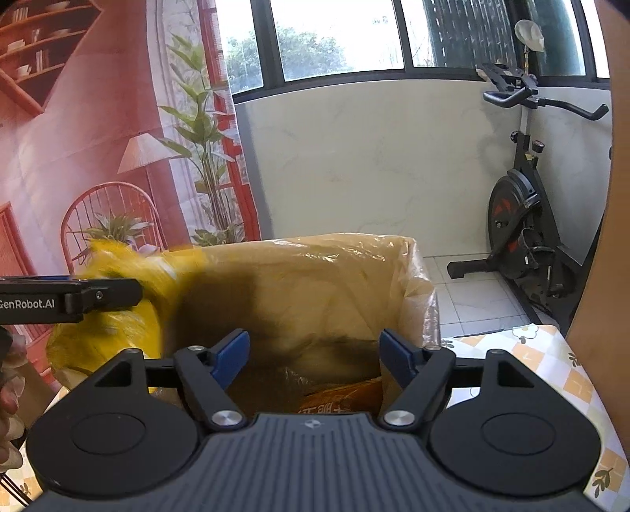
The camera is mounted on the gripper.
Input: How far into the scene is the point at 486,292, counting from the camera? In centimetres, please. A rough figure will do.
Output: 122 cm.
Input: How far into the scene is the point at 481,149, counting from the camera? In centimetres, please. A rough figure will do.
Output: 125 cm.
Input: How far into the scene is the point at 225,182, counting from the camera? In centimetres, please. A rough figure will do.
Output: 124 cm.
